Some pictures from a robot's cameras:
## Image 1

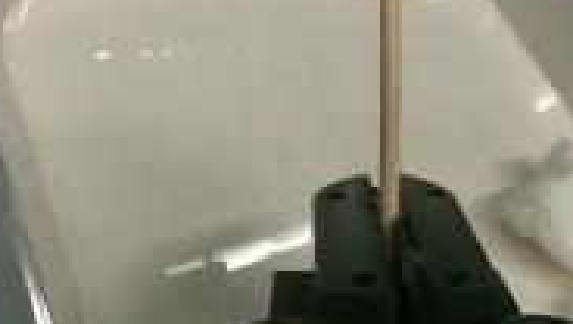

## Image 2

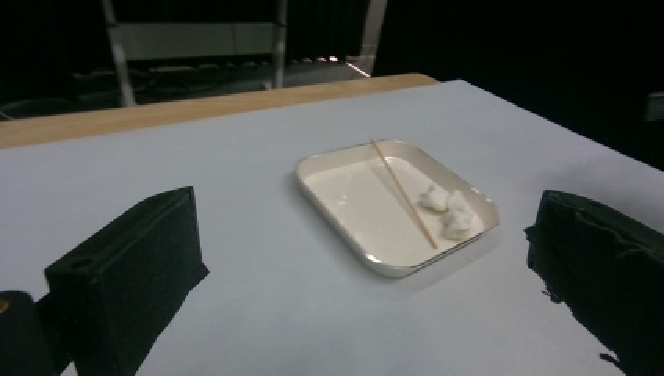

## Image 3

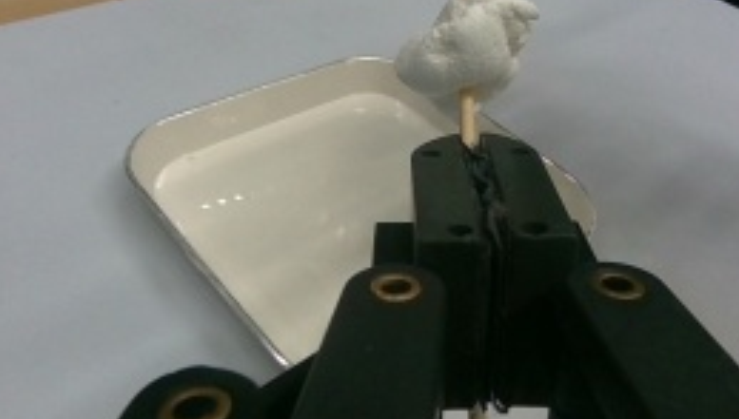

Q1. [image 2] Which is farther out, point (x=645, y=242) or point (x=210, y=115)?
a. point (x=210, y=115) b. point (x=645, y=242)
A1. a

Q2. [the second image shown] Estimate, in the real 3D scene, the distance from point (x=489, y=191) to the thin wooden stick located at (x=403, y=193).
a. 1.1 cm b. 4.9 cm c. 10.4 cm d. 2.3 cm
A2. c

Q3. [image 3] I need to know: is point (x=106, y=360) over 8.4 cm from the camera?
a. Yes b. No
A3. a

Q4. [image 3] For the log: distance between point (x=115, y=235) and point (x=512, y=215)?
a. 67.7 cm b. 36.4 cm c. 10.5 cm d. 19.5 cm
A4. d

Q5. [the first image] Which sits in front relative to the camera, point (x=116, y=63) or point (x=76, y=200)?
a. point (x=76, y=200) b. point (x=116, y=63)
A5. a

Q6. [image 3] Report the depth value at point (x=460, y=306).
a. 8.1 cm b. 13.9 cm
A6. a

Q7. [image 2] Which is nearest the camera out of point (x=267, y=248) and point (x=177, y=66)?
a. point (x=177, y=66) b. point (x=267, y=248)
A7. b

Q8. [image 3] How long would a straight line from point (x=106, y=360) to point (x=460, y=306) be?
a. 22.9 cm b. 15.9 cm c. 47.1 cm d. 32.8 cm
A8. b

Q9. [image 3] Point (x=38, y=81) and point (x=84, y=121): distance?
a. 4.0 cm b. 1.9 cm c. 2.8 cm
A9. a

